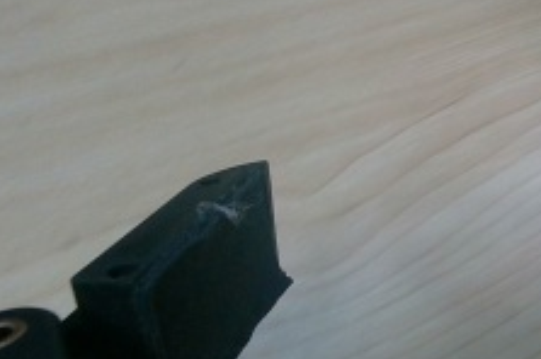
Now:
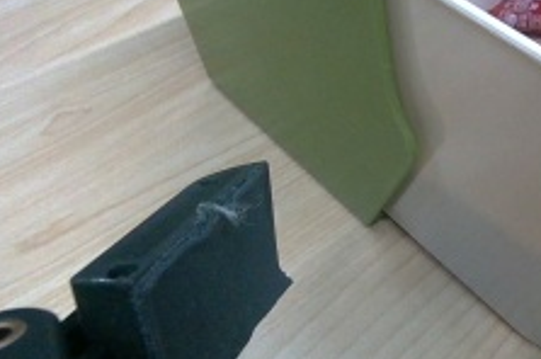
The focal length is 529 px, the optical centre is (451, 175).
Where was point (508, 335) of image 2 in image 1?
out of view
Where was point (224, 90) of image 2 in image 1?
out of view
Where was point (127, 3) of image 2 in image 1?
out of view
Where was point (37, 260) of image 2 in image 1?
out of view
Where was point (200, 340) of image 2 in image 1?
on the gripper
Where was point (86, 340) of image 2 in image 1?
on the gripper
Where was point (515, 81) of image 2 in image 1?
out of view
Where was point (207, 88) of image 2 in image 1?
out of view
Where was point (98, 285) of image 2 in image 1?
on the gripper
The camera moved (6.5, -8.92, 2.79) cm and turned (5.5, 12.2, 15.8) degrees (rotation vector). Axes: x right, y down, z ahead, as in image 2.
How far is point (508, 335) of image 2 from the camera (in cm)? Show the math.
Match in image 1: out of view, so can't triangulate
Depth ≈ 17.8 cm
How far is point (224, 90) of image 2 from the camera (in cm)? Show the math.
Match in image 1: out of view, so can't triangulate
Depth ≈ 24.4 cm
